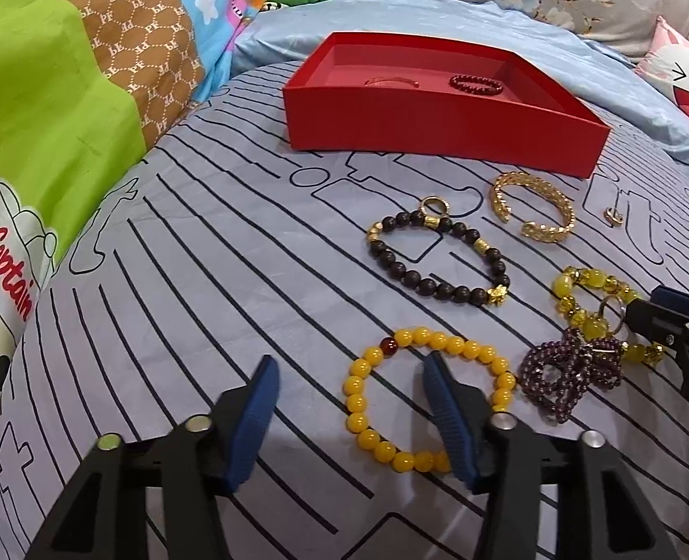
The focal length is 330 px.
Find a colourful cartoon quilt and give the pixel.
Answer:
[6,144]

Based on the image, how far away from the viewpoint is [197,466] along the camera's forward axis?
59 mm

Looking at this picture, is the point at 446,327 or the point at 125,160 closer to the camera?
the point at 446,327

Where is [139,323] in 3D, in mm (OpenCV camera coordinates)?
(-102, 22, 138)

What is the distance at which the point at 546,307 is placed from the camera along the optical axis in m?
0.139

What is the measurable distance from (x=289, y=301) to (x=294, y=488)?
0.266 feet

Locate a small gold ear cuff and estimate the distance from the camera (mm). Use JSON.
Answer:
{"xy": [614, 216], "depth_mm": 179}

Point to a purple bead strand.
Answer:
(555, 376)

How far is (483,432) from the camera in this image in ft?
0.238

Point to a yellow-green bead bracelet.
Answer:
(592, 319)

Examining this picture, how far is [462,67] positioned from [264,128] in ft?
0.935

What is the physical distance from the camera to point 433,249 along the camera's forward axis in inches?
6.43

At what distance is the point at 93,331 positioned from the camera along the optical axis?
0.441 feet

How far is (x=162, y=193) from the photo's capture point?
0.652 feet

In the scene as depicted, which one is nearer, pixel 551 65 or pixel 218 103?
pixel 218 103

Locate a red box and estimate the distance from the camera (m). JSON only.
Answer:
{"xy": [433, 129], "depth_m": 0.197}

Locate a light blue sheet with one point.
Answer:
[613,81]

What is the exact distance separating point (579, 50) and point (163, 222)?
112.4cm

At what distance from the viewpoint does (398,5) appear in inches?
26.11

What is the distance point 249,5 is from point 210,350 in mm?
820

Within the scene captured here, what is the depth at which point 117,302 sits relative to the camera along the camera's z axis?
0.477 ft

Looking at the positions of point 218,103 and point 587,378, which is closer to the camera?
point 587,378

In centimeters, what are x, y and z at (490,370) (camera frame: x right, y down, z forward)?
(6.1, 3.8, 12.3)
